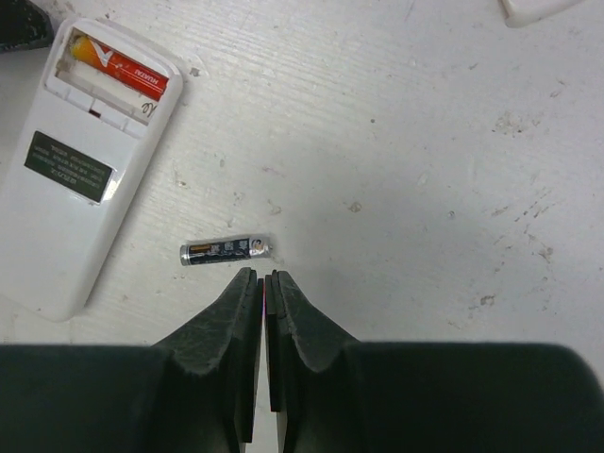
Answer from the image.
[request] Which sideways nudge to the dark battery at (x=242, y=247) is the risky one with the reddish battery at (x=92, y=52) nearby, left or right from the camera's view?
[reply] left
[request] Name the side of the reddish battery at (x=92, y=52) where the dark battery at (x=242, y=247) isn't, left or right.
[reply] left
